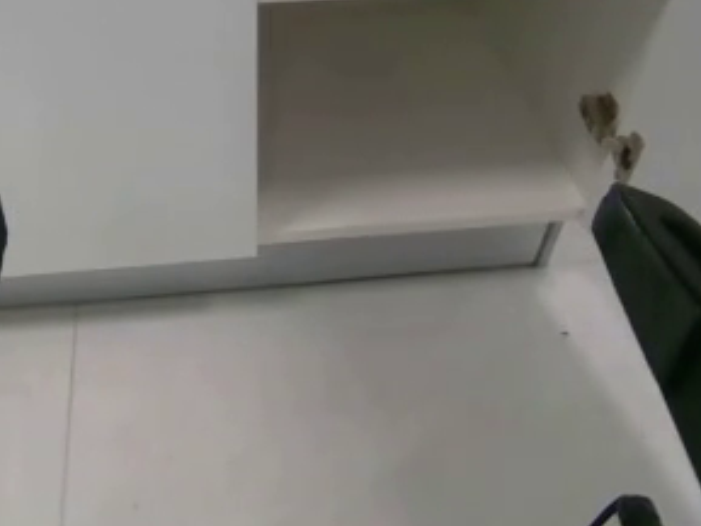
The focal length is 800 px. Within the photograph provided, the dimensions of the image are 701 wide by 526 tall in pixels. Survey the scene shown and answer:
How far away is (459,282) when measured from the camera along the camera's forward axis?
96.8cm

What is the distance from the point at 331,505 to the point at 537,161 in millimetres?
463

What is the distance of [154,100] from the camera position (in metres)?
0.683

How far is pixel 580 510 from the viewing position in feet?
2.601

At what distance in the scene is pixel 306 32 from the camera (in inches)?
41.77

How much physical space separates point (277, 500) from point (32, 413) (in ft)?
0.894

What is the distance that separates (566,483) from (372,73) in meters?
0.539

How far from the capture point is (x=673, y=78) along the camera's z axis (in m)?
0.750

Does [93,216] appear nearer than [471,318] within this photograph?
Yes

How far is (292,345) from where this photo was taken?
0.884 meters

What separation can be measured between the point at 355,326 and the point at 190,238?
223 millimetres

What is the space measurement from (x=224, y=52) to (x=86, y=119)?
0.448ft

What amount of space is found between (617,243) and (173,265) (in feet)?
2.564

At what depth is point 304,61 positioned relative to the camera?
1.025 meters

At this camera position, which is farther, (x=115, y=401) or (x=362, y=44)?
(x=362, y=44)

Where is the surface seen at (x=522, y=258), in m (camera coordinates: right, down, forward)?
(0.205, -0.006, 0.997)

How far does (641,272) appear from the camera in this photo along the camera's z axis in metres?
0.125

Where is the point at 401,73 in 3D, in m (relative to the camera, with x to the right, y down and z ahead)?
(0.062, -0.242, 1.028)

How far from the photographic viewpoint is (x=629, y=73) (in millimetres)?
804

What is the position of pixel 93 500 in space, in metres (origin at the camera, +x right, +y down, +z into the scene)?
(-0.249, 0.230, 0.739)
